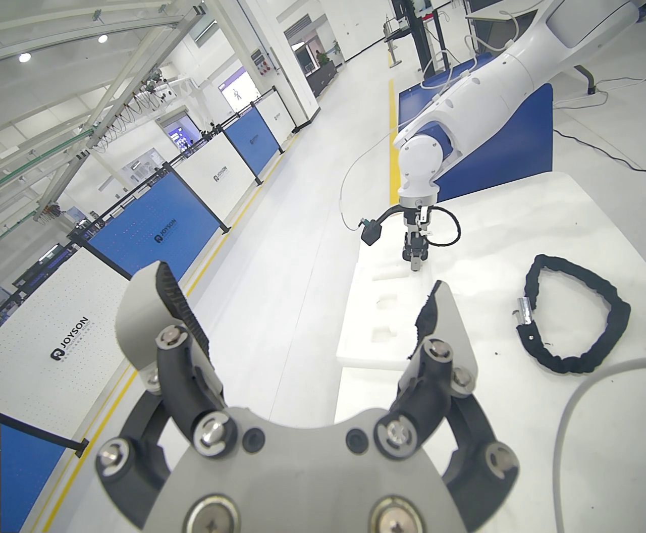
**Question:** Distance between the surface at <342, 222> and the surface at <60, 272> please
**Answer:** Roughly 2.50 m in a straight line.

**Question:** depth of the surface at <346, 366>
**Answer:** 0.54 m from the camera.

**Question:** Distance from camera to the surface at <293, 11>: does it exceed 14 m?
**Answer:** nope

